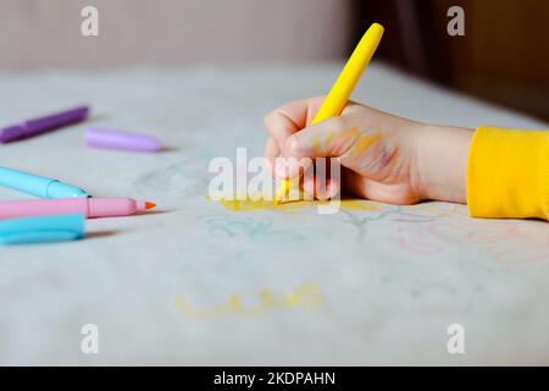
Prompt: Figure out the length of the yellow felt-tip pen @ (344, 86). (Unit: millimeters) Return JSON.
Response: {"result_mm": 125}

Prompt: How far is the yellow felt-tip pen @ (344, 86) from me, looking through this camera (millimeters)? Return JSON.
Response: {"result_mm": 706}

